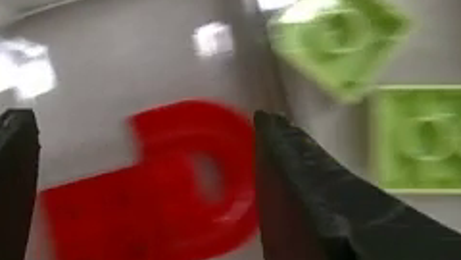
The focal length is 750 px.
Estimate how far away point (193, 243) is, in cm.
22.1
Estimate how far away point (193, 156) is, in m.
0.230
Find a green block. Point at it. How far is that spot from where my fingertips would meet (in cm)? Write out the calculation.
Where the fingertips would meet: pixel (139, 127), depth ~ 14.9 cm
Green block: pixel (442, 139), depth ~ 22.5 cm
Forward = object depth - fingertip depth = 22.5 - 14.9 = 7.6 cm
Right of the fingertips ~ 8.8 cm
Down from the fingertips ~ 1.2 cm
Straight-line distance = sqrt(forward**2 + right**2 + down**2) = sqrt(7.6**2 + 8.8**2 + 1.2**2) = 11.7 cm
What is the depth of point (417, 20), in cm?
24.5
